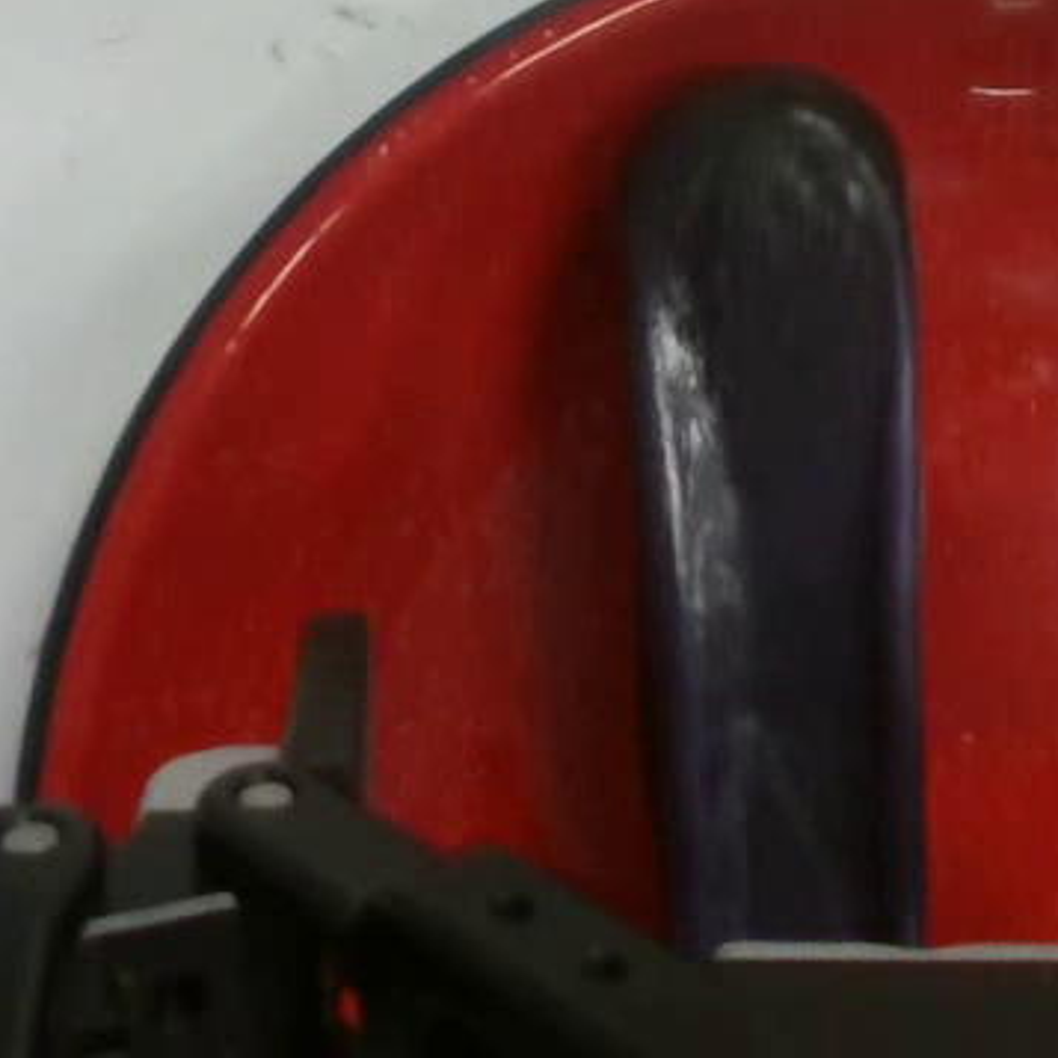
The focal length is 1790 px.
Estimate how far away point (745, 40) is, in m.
0.251
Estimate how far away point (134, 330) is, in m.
0.267
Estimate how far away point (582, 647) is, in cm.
24.8
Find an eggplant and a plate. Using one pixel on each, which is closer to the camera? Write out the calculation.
Eggplant: at (774, 410), depth ≈ 22.9 cm
Plate: at (377, 410), depth ≈ 25.3 cm
Compare the depths: 22.9 < 25.3
Answer: eggplant
